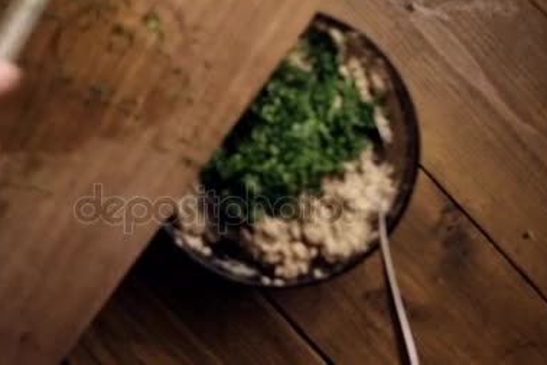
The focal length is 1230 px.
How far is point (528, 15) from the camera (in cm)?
110.5
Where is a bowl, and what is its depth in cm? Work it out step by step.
Position in the image: (386, 153)
Edge pixels: (244, 283), (406, 90)
Apparent size = sqrt((406 - 244)^2 + (283 - 90)^2) = 252 px
Physical size: about 20.0 cm
Depth = focal length * physical size / apparent size = 1230 * 20.0 / 252 = 97.6 cm
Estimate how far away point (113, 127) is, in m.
0.839
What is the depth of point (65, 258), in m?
0.841
